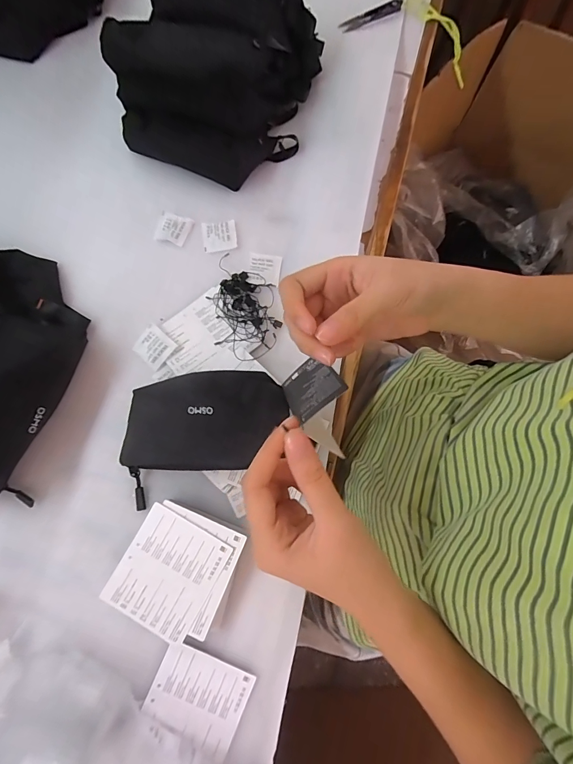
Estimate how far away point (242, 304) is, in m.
0.423
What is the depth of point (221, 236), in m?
0.447
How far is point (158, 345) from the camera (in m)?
0.410
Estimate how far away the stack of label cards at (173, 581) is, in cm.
36.3
